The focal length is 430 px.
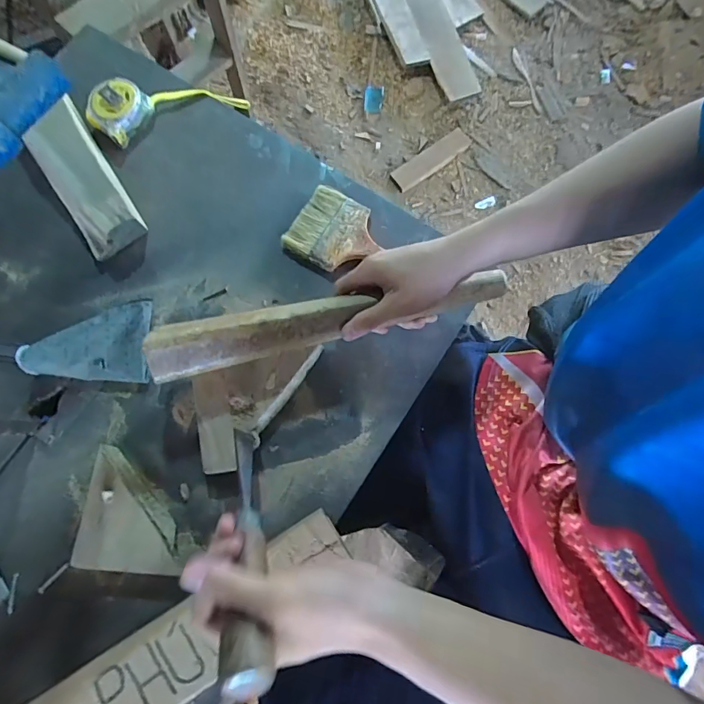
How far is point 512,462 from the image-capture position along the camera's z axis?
1.408 feet

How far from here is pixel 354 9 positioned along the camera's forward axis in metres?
1.57

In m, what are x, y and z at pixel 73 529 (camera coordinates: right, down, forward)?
(-0.284, 0.181, 0.437)

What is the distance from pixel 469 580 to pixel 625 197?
37.6 centimetres

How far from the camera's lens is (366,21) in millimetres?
1548

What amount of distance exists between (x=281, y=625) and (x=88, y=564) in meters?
0.26

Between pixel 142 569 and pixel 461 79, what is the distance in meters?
1.69

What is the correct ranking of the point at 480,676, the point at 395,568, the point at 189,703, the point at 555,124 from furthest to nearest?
the point at 555,124 → the point at 395,568 → the point at 189,703 → the point at 480,676

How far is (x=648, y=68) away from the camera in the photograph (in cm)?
145.4

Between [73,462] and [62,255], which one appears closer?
[73,462]

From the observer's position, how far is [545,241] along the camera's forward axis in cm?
38.1

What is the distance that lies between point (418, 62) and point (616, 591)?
1.66 meters

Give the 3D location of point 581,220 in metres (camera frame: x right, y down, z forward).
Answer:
(0.198, -0.113, 0.369)

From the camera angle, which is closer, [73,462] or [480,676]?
[480,676]

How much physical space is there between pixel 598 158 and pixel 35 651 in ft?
2.28

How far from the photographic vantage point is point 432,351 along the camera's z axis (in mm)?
486

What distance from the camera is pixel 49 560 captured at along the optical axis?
0.43 m

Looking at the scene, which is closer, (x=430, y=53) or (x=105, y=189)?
(x=105, y=189)

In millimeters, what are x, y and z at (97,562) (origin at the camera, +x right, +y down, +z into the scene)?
(-242, 200, 407)

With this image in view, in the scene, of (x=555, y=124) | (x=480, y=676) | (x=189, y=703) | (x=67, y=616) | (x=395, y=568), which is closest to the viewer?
(x=480, y=676)

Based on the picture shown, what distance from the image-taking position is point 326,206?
0.51 metres

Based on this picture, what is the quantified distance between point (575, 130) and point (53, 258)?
5.291ft

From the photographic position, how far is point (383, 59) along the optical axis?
153.4cm
